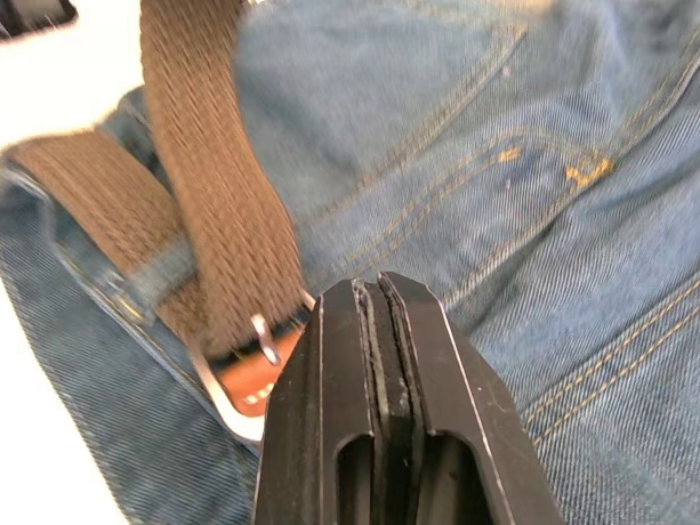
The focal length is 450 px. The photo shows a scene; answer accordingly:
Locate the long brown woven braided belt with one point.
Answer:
[204, 183]

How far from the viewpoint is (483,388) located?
6.2 centimetres

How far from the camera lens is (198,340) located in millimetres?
117

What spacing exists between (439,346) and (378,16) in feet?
0.859

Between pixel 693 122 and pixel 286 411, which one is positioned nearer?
pixel 286 411

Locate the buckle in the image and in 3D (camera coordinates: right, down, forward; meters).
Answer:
[246,378], at (-0.025, 0.028, 0.108)

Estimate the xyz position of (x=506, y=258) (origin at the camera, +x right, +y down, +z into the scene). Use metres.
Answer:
(0.055, -0.001, 0.160)

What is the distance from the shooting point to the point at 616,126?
18.6cm

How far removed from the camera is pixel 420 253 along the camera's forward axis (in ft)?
0.547

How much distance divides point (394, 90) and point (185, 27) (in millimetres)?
137

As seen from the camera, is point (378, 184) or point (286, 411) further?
point (378, 184)

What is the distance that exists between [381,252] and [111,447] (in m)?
0.112

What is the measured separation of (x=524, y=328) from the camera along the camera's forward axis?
0.476 ft

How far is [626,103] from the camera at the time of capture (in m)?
0.192

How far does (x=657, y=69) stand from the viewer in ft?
0.653

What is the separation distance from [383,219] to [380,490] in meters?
0.128

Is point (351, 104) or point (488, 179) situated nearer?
point (488, 179)

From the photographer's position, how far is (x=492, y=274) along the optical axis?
0.157 meters

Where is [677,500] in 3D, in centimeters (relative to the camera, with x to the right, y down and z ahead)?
(8.8, 6.4, 12.2)
